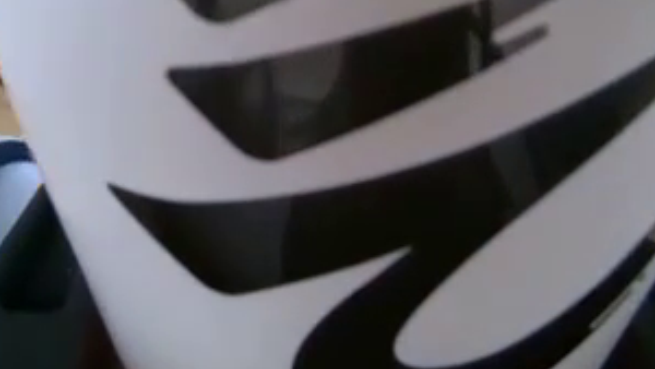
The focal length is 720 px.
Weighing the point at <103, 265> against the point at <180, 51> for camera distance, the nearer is the point at <180, 51>.
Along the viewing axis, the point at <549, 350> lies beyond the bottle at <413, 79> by 2.2 cm.
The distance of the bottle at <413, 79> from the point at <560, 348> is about 3.6 cm.
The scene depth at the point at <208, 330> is 6.8 cm.
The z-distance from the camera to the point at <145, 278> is 6.7 cm.
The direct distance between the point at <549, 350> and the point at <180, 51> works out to 4.6 cm.
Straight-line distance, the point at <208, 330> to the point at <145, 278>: 0.8 cm.
